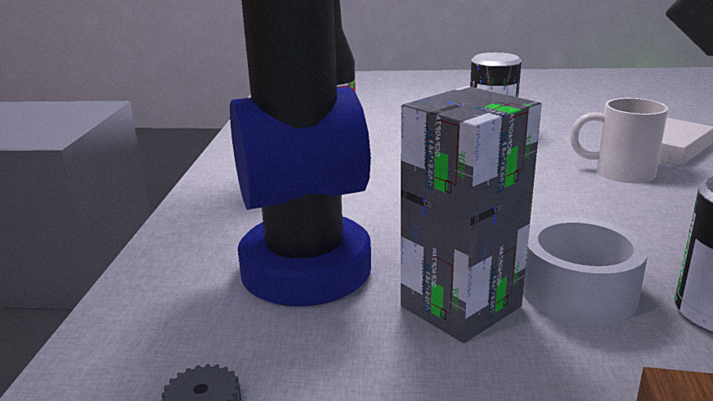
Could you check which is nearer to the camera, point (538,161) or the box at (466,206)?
box at (466,206)
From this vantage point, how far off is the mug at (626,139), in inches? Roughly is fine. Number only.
29
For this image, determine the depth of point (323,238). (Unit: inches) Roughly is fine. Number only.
21
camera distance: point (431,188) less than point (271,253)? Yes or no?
yes
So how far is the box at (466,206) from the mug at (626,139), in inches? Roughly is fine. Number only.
15
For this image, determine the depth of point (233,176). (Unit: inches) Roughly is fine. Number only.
32
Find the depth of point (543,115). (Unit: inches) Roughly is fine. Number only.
40
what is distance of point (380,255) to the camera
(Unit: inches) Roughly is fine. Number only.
24
